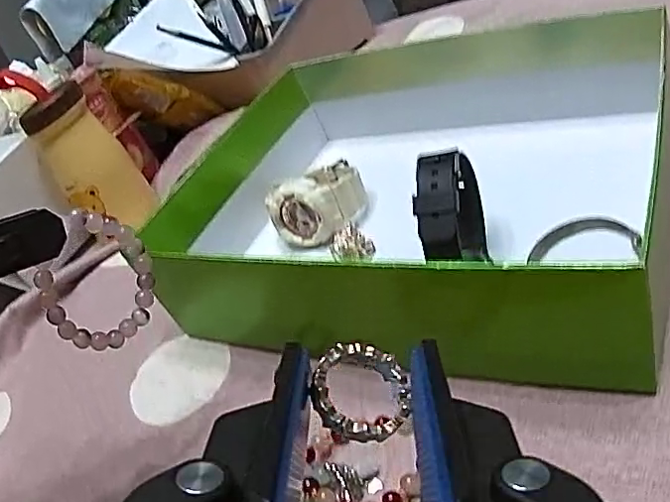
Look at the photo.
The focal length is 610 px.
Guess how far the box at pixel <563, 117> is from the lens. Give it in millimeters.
I'd say 380 millimeters.
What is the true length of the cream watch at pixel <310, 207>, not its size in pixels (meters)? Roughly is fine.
around 0.06 meters
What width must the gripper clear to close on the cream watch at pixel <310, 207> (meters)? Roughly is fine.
About 0.04 meters, judging by the image.
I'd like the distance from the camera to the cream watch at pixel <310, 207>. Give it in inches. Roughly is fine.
That's 14 inches.
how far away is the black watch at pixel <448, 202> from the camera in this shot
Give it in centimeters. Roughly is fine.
About 27 centimeters.
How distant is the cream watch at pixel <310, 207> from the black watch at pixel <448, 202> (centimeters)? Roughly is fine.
It comes to 12 centimeters.
